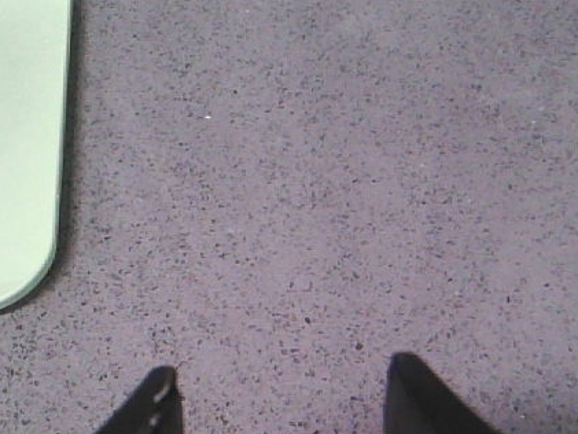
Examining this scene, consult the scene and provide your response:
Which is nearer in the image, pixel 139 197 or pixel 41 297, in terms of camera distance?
pixel 41 297

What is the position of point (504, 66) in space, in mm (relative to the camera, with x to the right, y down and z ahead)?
(126, -88, 402)

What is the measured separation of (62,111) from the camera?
1.271ft

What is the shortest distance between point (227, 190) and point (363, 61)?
4.79 inches

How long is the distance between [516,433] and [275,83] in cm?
23.5

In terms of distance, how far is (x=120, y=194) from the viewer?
368 millimetres

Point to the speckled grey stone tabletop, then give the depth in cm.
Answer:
(461, 160), 36.5 cm

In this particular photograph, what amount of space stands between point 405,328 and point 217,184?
128 mm

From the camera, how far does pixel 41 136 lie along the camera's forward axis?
0.390 metres

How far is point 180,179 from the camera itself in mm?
371

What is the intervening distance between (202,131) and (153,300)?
0.110 metres

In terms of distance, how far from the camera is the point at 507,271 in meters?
0.326

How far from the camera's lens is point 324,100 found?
0.396 m

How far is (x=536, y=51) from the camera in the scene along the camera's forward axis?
40.7 cm

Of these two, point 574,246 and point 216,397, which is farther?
point 574,246

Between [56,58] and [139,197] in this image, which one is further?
[56,58]

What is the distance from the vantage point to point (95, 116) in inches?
15.81

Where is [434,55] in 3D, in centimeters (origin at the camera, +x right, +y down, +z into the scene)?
(8.8, -9.7, 41.1)
